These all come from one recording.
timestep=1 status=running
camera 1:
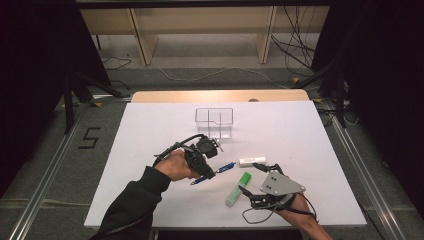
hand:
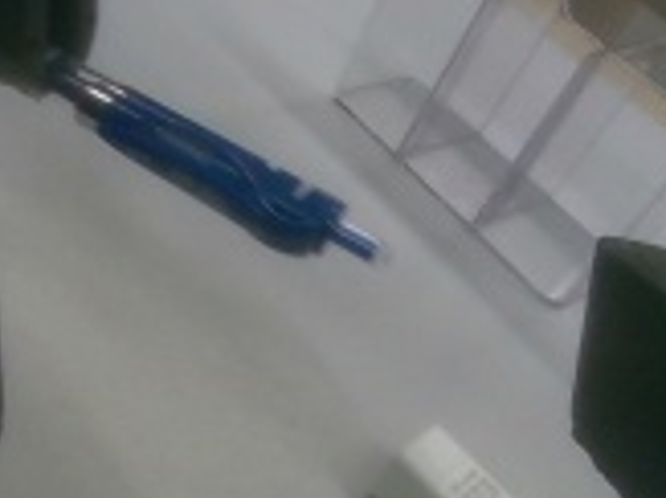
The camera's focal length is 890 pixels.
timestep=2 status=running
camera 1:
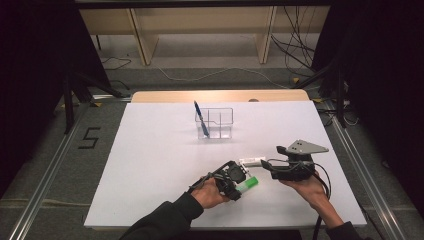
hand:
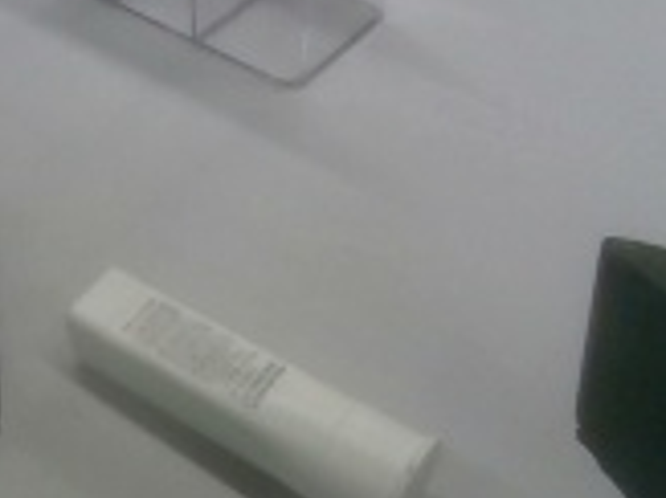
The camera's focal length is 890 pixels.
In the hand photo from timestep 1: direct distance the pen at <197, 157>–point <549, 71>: 170 mm
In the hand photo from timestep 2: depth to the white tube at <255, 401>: 192 mm
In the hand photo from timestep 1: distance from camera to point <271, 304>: 274 mm
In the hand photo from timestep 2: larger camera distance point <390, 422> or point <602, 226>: point <602, 226>
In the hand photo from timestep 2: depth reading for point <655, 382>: 92 mm
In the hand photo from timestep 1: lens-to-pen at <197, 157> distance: 169 mm
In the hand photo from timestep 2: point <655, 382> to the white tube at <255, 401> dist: 112 mm
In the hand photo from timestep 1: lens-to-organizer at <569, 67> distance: 298 mm
